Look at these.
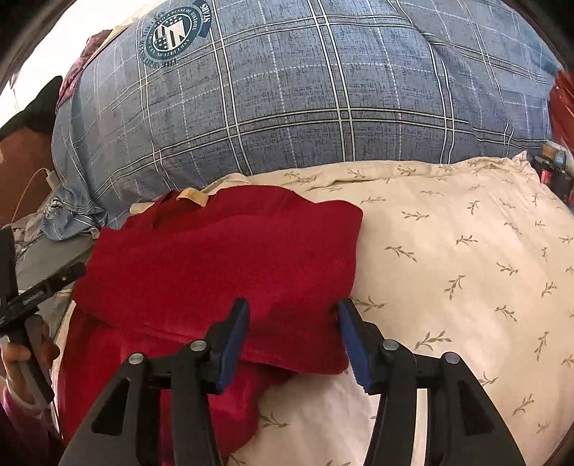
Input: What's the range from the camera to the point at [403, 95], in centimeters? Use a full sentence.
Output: Looking through the camera, the point at [403, 95] is about 21.3 centimeters away.
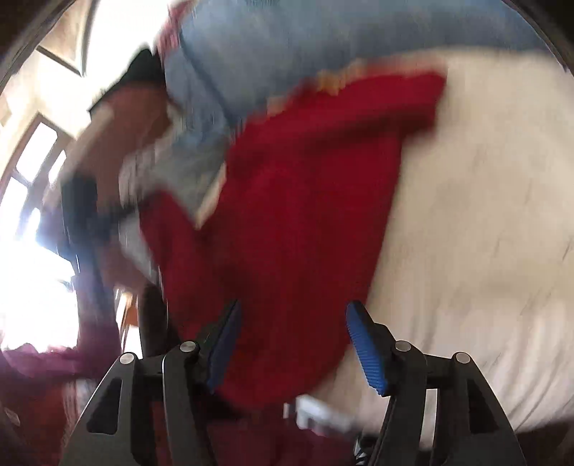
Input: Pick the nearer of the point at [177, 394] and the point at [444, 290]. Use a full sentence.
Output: Depth-wise, of the point at [177, 394] and the point at [444, 290], the nearer is the point at [177, 394].
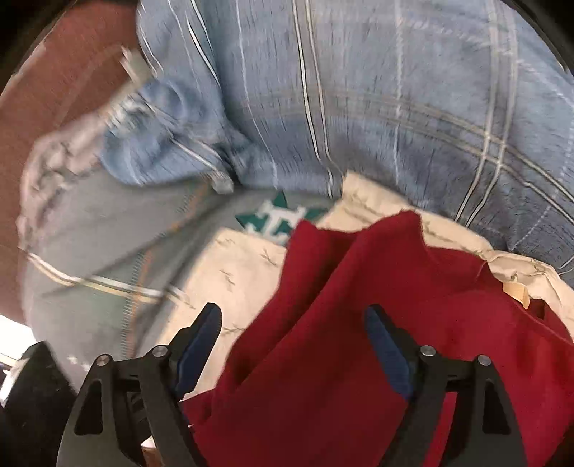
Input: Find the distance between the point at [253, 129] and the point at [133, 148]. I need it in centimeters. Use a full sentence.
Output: The point at [133, 148] lies at a distance from the point at [253, 129] of about 15.4 centimeters.
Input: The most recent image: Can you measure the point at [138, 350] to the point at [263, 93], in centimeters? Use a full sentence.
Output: The direct distance between the point at [138, 350] and the point at [263, 93] works out to 32.3 centimeters.
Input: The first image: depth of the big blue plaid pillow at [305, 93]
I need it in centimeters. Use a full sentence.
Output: Measured from the camera, the big blue plaid pillow at [305, 93] is 24.0 centimeters away.
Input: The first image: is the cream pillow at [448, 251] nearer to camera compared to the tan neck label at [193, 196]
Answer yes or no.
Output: Yes
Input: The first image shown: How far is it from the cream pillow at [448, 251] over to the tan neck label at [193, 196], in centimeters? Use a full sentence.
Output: The segment joining the cream pillow at [448, 251] and the tan neck label at [193, 196] has a length of 30.8 centimeters.
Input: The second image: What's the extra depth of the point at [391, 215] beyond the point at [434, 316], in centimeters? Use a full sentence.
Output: From the camera, the point at [391, 215] is more distant than the point at [434, 316] by 5.1 centimeters.
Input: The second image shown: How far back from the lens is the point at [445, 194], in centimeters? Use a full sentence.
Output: The picture puts the point at [445, 194] at a depth of 15.1 centimeters.
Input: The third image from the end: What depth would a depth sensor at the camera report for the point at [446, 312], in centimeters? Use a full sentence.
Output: Looking through the camera, the point at [446, 312] is about 12.3 centimeters away.
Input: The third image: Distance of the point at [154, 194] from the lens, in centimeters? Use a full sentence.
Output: The point at [154, 194] lies at roughly 22.2 centimeters from the camera.
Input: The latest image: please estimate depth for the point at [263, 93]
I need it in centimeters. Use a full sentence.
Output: From where the picture was taken, the point at [263, 93] is about 17.8 centimeters away.
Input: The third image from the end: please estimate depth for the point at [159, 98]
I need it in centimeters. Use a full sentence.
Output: Along the camera's viewing axis, the point at [159, 98] is 25.5 centimeters out.
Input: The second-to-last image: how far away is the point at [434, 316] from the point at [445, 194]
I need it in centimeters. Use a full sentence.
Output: distance from the point at [445, 194] to the point at [434, 316] is roughly 10.1 centimeters
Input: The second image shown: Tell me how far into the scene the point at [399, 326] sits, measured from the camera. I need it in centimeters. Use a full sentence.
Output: As far as I can tell, the point at [399, 326] is 15.0 centimeters from the camera.
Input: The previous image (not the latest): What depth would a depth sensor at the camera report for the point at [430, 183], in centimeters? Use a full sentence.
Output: The z-distance from the camera to the point at [430, 183] is 16.2 centimeters.
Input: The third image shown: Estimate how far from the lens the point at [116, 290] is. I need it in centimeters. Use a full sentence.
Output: Seen from the camera, the point at [116, 290] lies at a depth of 19.8 centimeters.
